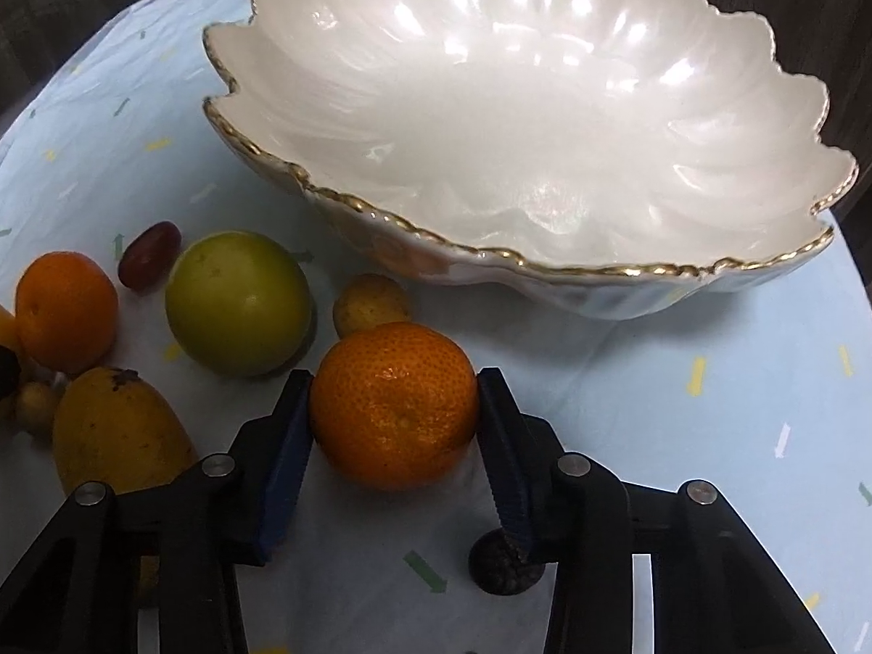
Prompt: Compared with the spot now at the image centre, does the mango slip out of the picture earlier or later when the camera turns right?
Response: Earlier

Prompt: After applying np.flipud to the image, which would appear higher, the green fruit at pixel column 239, row 304 or the mango?
Response: The mango

Prompt: If the orange at pixel column 393, row 406 were knocked directly away from the red grape at pixel column 150, row 254, would it slide toward the right or left edge of the picture?
Response: Right

Prompt: To move the mango to the centre of the picture, should it be slid right or left?
Response: Right

Prompt: Which side of the frame, right or left, would you cut away to lose the green fruit at pixel column 239, row 304 while keeping the orange at pixel column 393, row 406?
Response: Left

Prompt: Suppose we store range-from-camera for the red grape at pixel column 150, row 254 and the mango. Which gets the maximum of the two ranges, the red grape at pixel column 150, row 254 or the mango?
Response: The red grape

